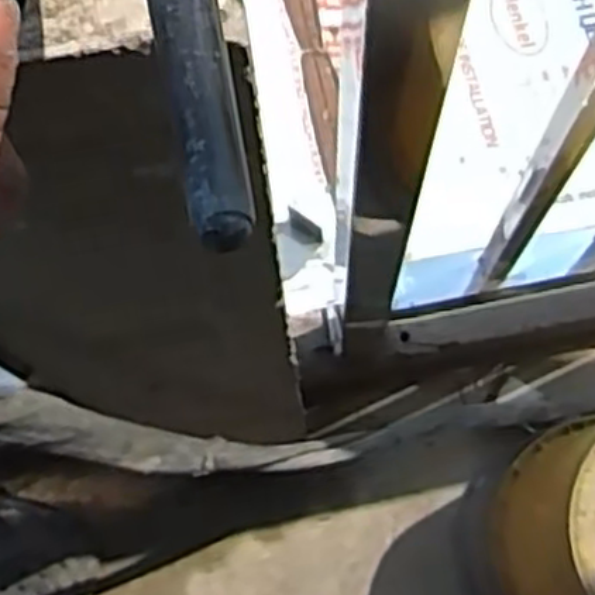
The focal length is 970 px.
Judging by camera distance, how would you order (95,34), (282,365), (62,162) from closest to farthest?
(95,34) < (62,162) < (282,365)

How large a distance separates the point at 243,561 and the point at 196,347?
636 mm

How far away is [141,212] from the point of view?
1.226ft

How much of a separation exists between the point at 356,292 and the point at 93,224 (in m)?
0.81

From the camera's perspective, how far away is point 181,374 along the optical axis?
2.154 ft

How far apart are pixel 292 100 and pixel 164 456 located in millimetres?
906

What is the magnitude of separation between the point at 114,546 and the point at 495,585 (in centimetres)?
44.9

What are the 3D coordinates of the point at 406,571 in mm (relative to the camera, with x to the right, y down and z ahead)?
(131, 327, 1171)

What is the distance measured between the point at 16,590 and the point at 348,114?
0.74 meters

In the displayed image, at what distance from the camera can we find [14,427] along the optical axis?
1.439ft

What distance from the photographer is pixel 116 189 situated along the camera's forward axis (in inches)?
14.05

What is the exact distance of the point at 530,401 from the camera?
119.1 centimetres

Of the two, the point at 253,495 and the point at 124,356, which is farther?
the point at 253,495

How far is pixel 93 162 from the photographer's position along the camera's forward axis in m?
0.34

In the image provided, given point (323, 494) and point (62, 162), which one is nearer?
point (62, 162)

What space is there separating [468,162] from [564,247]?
36.7 cm

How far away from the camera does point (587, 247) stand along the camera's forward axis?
98.5 cm

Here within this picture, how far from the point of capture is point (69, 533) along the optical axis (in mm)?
1171

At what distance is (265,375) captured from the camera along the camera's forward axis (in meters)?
0.70

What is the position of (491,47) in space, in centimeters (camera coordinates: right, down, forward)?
(28.6, -37.0, 140.8)

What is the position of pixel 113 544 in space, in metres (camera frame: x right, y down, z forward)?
(-0.214, 0.289, 1.172)

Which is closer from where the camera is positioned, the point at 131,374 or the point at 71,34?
the point at 71,34

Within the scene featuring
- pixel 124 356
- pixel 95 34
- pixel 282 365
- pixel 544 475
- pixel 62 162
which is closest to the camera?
pixel 95 34
